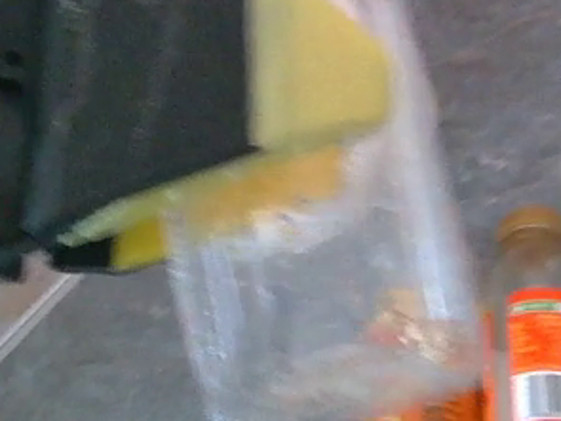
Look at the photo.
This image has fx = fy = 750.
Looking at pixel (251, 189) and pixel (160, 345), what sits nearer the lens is pixel (251, 189).
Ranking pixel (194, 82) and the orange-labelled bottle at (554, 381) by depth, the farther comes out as the orange-labelled bottle at (554, 381).
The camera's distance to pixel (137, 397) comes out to 53 cm.
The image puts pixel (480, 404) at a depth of 35 cm.
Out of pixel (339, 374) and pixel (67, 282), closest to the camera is pixel (339, 374).
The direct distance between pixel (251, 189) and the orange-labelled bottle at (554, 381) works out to 22 cm.
